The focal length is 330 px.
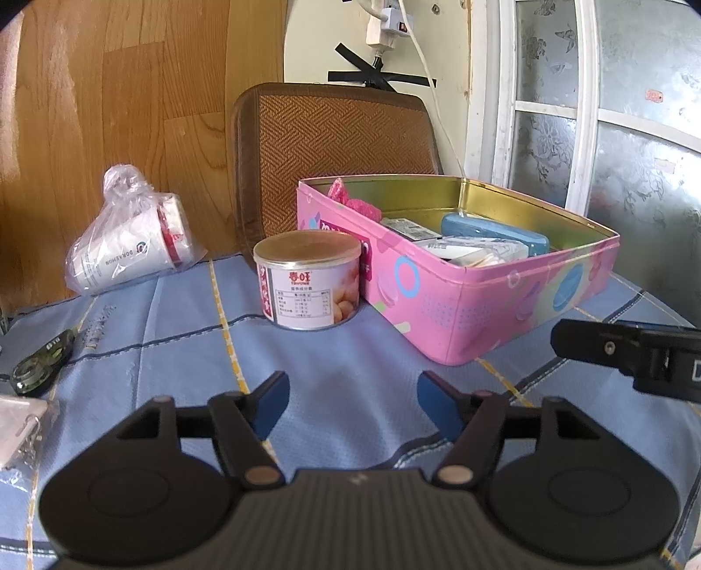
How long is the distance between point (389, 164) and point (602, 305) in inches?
14.84

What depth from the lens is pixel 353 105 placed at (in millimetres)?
432

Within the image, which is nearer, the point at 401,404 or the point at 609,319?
the point at 401,404

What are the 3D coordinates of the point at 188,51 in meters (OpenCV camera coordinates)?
(-0.226, -0.332, 0.293)

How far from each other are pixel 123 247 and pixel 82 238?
6.0 centimetres

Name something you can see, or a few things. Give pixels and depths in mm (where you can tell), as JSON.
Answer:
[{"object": "dark key fob", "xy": [42, 362]}, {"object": "blue checked tablecloth", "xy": [184, 316], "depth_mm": 256}, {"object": "round can", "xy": [309, 281], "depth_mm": 223}, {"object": "clear bag", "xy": [132, 246]}]

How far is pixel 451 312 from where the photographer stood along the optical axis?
18.9 centimetres

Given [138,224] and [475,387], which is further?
[138,224]

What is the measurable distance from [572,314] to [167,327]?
0.365 meters

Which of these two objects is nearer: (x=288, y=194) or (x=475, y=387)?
(x=475, y=387)

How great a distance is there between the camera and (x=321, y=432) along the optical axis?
160mm

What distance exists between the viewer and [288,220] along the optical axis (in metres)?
0.437

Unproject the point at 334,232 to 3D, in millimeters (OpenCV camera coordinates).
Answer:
(-21, -59, 277)

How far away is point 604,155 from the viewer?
0.396m

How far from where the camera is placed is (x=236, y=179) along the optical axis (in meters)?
0.391

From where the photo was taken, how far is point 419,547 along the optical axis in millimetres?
40

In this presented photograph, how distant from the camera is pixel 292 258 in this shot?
22.5 centimetres

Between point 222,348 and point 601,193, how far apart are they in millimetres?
599
